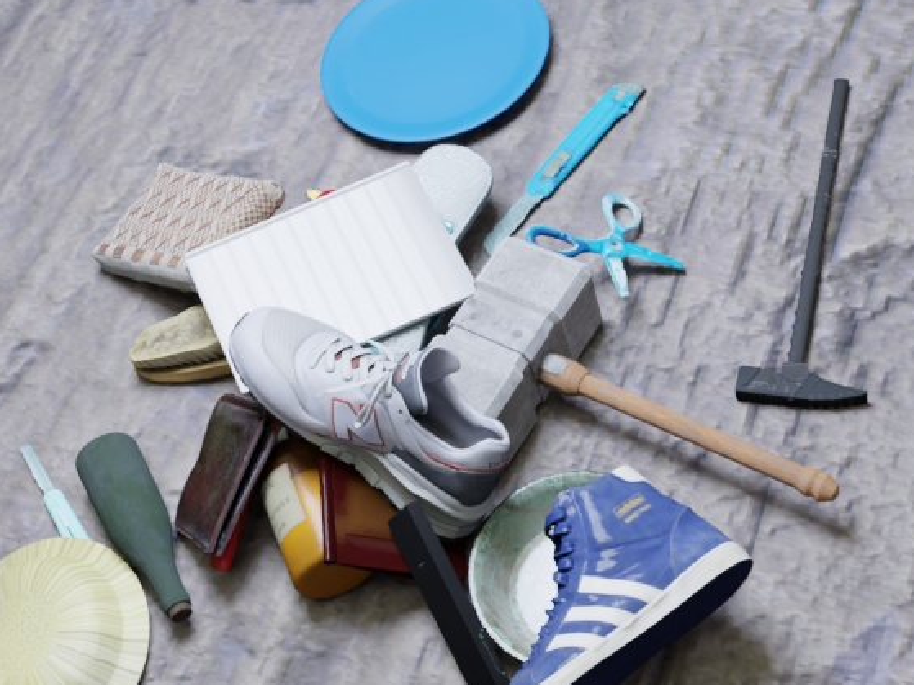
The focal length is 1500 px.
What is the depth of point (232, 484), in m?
1.174
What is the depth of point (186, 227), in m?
1.343
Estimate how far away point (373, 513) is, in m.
1.123
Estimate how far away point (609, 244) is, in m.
1.234
